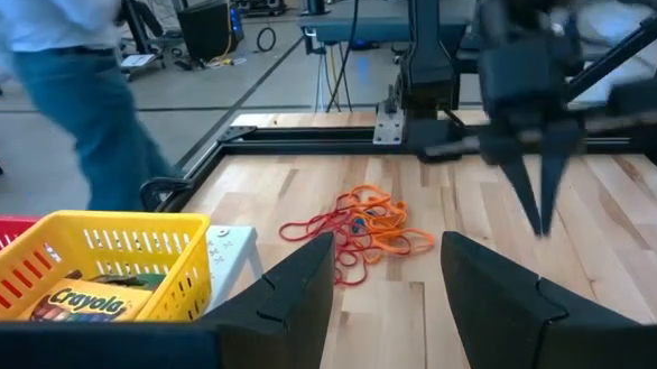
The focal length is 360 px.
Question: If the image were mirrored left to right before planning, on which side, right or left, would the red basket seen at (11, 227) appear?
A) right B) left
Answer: A

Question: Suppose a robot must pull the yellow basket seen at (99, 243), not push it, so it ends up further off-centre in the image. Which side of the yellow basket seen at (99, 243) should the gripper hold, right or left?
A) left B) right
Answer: A

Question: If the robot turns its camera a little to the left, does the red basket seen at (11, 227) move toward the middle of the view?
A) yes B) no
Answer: A

